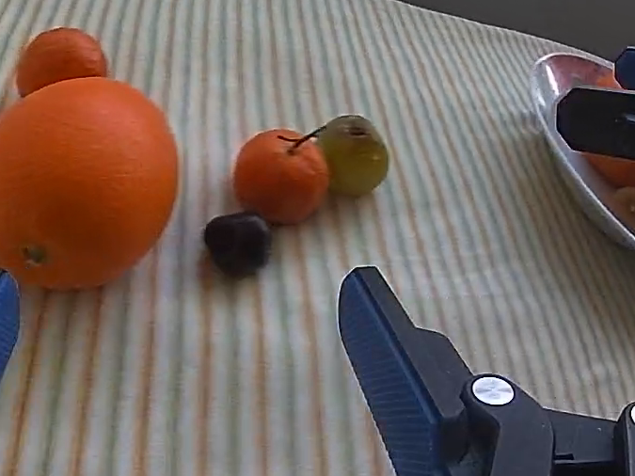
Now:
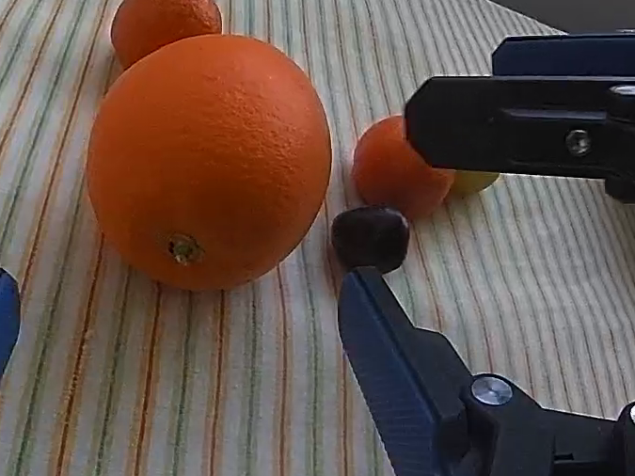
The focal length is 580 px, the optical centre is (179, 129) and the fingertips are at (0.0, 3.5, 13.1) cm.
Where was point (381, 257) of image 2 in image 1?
[249, 259]
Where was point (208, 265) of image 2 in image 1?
[60, 268]
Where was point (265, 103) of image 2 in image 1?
[103, 133]
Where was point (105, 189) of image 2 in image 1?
out of view
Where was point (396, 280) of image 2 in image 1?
[264, 278]
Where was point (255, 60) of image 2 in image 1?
[102, 97]
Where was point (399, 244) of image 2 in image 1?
[261, 246]
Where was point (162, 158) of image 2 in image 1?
[20, 183]
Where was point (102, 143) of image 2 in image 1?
out of view
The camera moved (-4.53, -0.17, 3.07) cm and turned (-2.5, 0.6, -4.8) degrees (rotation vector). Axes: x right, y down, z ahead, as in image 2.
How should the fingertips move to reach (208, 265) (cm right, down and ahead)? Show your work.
Same point in image 1: (60, 268)
Lens distortion: small
Without the rotation = (60, 268) rotated by (2.5, -0.6, 4.8) degrees = (45, 231)
Disparity in x = 45 - 208 = -163 px
Pixels from centre = 45 - 179 = -134 px
Depth = (focal length × move right - pixels from centre × move ahead) / disparity = (580 × (-4.53) - (-134) × 3.07) / (-163) = (-2627.4 - (-411.38)) / (-163) = -2216.02 / (-163) = 13.6 cm
Right of the camera = (x - centre x) × depth / focal length = (208 - 179) × 13.6 / 580 = 0.7 cm
Down from the camera = (y - centre y) × depth / focal length = (265 - 129) × 13.6 / 580 = 3.2 cm
From the fingertips = (right, down, depth) - fingertips = (0.7, 3.2, 13.6) - (0.0, 3.5, 13.1) = (0.7, -0.3, 0.5) cm
Is that point where the fingertips would close? maybe
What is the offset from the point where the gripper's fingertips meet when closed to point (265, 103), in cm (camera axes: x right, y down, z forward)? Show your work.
Same point in image 1: (103, 133)
Lens distortion: small
Without the rotation = (103, 133) rotated by (2.5, -0.6, 4.8) degrees = (98, 101)
Disparity in x = 98 - 265 = -167 px
Pixels from centre = 98 - 179 = -81 px
Depth = (focal length × move right - pixels from centre × move ahead) / disparity = (580 × (-4.53) - (-81) × 3.07) / (-167) = (-2627.4 - (-248.67)) / (-167) = -2378.73 / (-167) = 14.2 cm
Right of the camera = (x - centre x) × depth / focal length = (265 - 179) × 14.2 / 580 = 2.1 cm
Down from the camera = (y - centre y) × depth / focal length = (103 - 129) × 14.2 / 580 = -0.6 cm
From the fingertips = (right, down, depth) - fingertips = (2.1, -0.6, 14.2) - (0.0, 3.5, 13.1) = (2.1, -4.1, 1.1) cm
Is that point where the fingertips would close? no
